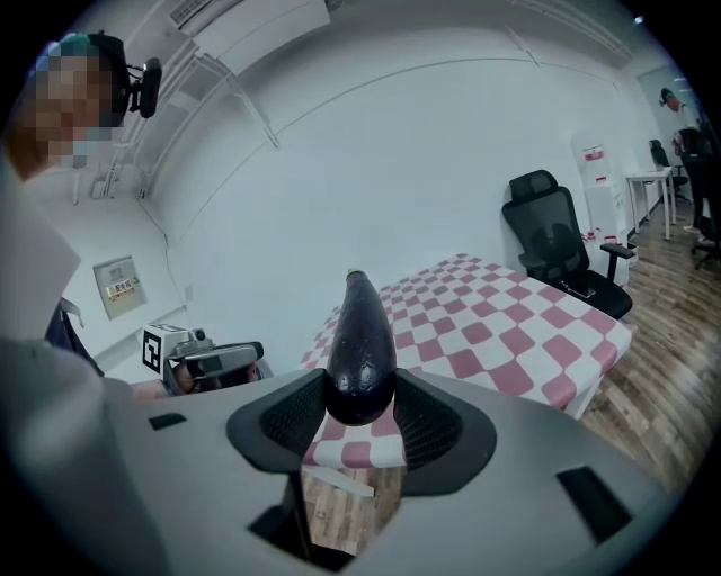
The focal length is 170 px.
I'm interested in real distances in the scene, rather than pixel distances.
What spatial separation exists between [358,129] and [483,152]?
0.842m

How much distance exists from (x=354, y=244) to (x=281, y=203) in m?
0.610

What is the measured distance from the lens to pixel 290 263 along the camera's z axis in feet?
3.931

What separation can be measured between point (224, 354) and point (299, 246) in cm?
108.7

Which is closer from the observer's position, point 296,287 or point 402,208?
point 402,208

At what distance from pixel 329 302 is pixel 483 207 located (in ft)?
4.183

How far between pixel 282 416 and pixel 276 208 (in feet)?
4.334

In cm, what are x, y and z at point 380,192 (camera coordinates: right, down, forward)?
(12.6, -58.6, 99.2)

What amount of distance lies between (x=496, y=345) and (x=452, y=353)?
11.2cm

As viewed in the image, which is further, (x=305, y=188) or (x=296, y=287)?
(x=296, y=287)

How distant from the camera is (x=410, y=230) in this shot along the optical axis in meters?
1.039

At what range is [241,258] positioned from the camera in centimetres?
123.3

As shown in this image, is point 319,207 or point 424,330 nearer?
point 424,330

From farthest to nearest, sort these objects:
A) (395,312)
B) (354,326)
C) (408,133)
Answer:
(408,133)
(395,312)
(354,326)

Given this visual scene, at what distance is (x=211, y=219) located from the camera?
1165 millimetres

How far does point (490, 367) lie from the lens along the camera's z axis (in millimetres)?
296

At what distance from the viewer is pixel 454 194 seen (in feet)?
3.052

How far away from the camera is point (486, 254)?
101.0cm

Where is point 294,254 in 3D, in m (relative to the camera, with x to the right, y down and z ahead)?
(-0.476, -0.223, 1.174)

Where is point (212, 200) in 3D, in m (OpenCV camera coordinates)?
(-1.295, -0.743, 1.113)

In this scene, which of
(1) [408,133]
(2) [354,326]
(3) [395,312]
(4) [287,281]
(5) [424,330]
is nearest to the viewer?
(2) [354,326]

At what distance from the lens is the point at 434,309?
2.047 ft

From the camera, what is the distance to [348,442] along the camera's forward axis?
287 millimetres
